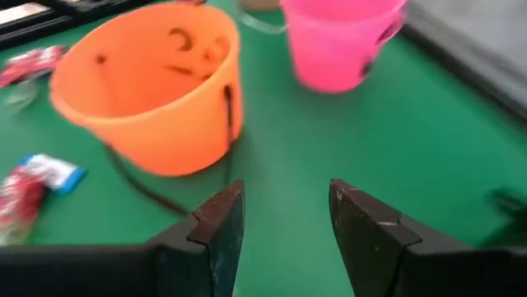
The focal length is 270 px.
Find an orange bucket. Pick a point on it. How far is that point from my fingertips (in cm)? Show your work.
Where the fingertips would meet: pixel (288, 191), depth ≈ 10.9 cm
Orange bucket: pixel (152, 99), depth ≈ 37.3 cm
Forward = object depth - fingertip depth = 37.3 - 10.9 = 26.4 cm
Right of the fingertips ≈ -16.4 cm
Down from the fingertips ≈ -8.4 cm
Straight-line distance = sqrt(forward^2 + right^2 + down^2) = sqrt(26.4^2 + (-16.4)^2 + (-8.4)^2) = 32.2 cm
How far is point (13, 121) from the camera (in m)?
0.422
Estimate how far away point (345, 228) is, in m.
0.092
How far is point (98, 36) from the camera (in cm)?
29.2
